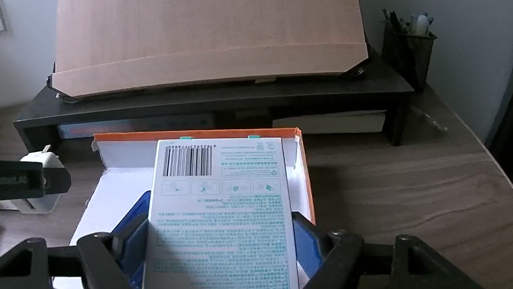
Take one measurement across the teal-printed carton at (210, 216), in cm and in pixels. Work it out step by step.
Physical size ≈ 6.3 cm
Endpoints: (149, 214), (292, 220)
Apparent size = √((292 - 149)² + (220 - 214)²) = 143 px
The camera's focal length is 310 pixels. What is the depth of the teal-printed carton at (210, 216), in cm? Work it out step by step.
Depth = focal length · physical size / apparent size = 310 · 6.3 / 143 = 13.7 cm
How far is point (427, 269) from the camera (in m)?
0.068
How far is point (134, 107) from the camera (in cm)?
32.1
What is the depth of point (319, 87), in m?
0.310
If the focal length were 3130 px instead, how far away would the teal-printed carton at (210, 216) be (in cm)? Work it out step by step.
Depth = focal length · physical size / apparent size = 3130 · 6.3 / 143 = 137.9 cm
